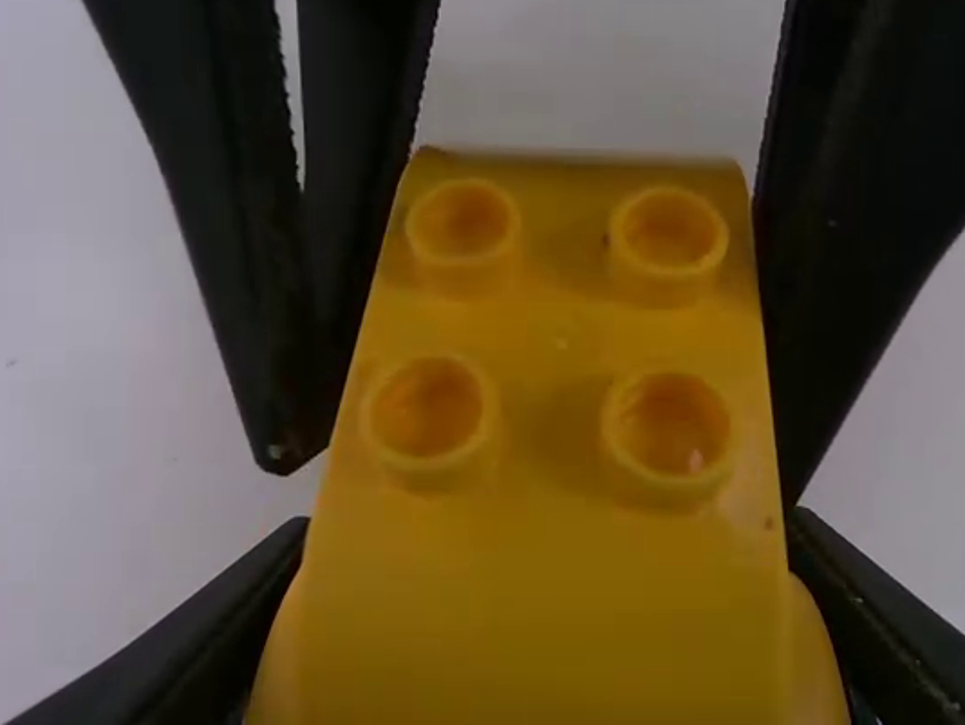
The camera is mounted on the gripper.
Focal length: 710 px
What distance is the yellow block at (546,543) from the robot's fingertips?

1.9 in in a straight line.

